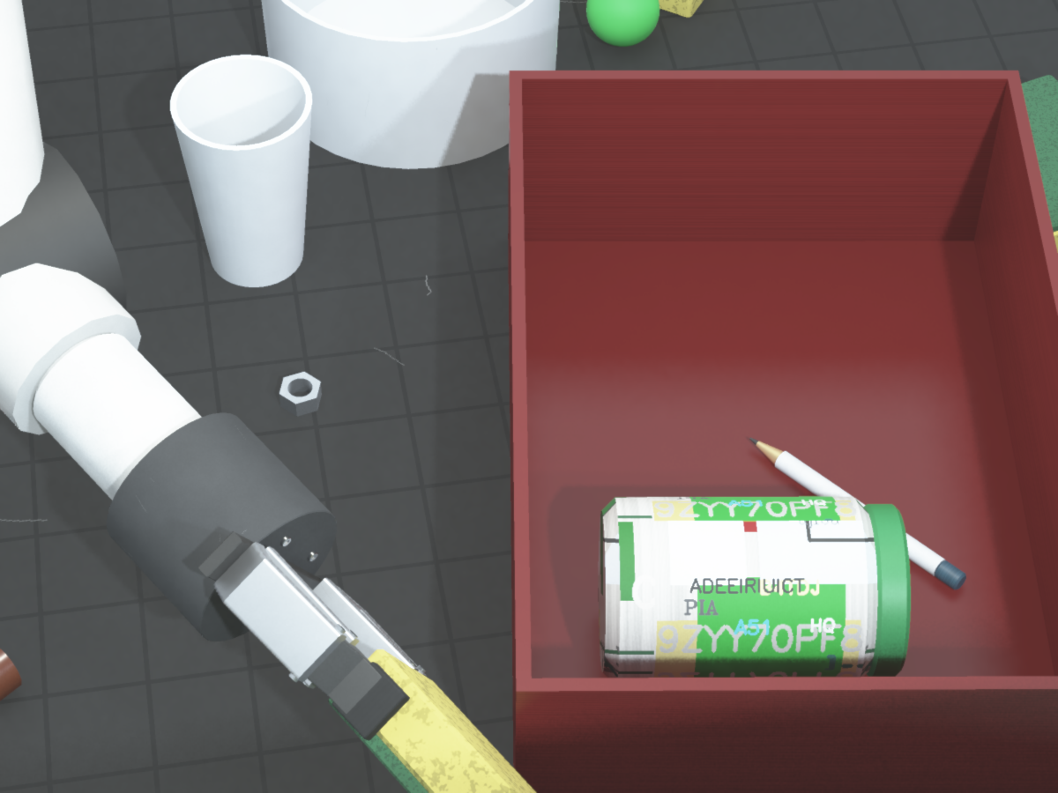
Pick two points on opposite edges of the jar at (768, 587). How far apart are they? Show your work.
Physical span ≈ 13.8 cm
Edges: (599, 587), (910, 587)
Span in pixels = 910 − 599 = 311 px
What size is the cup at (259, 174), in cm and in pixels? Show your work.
Physical span ≈ 12.3 cm
Edges: (228, 56), (287, 277)
Span in pixels = √((287 − 228)² + (277 − 56)²) = 229 px
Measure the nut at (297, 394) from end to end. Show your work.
Physical span ≈ 2.1 cm
Edges: (279, 396), (321, 392)
Span in pixels = √((321 − 279)² + (396 − 392)²) = 42 px
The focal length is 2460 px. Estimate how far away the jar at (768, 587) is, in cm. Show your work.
Distance = focal length × physical span / span in pixels = 2460 × 13.8 / 311 = 109.2 cm
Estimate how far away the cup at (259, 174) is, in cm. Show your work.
Distance = focal length × physical span / span in pixels = 2460 × 12.3 / 229 = 132.1 cm
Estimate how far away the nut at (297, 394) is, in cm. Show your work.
Distance = focal length × physical span / span in pixels = 2460 × 2.1 / 42 = 123.0 cm
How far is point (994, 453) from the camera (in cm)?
124.1
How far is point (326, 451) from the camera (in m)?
1.24
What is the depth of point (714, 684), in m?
1.00
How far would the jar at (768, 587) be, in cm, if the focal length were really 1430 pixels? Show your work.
Distance = focal length × physical span / span in pixels = 1430 × 13.8 / 311 = 63.5 cm
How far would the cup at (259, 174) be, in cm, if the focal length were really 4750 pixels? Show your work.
Distance = focal length × physical span / span in pixels = 4750 × 12.3 / 229 = 255.1 cm
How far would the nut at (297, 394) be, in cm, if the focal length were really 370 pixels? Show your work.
Distance = focal length × physical span / span in pixels = 370 × 2.1 / 42 = 18.5 cm
